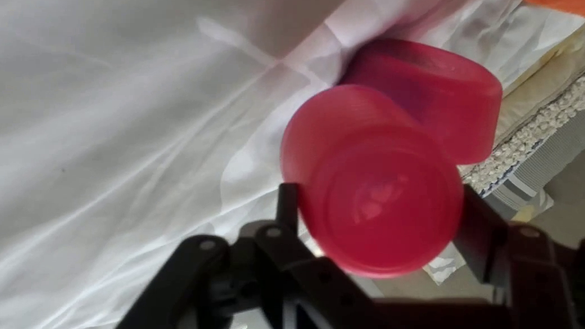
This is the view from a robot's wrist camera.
Operator: Who is nearer to the camera, the spot at (247, 76) or the spot at (558, 159)?
Robot: The spot at (247, 76).
Operator: Who is nearer to the camera, the spot at (56, 251) or the spot at (428, 182)?
Robot: The spot at (428, 182).
Operator: Who is nearer to the camera, the spot at (351, 40) or the spot at (405, 215)?
Robot: The spot at (405, 215).
Operator: Can you tell how far the spot at (236, 161) is from the camera? Roughly is fine.
Robot: Its depth is about 10 inches.
